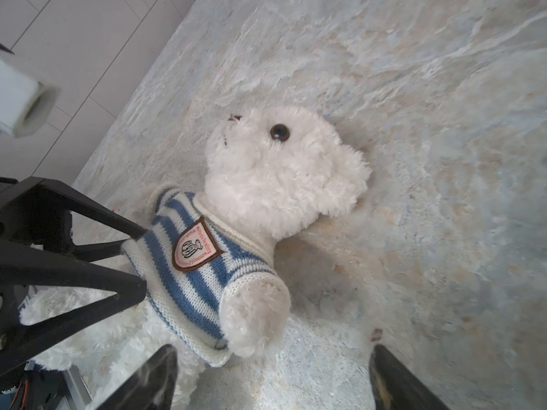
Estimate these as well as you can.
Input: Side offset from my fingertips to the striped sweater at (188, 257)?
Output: Left by 0.058m.
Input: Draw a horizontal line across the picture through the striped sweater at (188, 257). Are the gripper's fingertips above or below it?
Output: Below.
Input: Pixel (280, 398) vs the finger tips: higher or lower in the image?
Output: Lower.
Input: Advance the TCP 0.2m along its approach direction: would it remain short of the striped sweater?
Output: No.
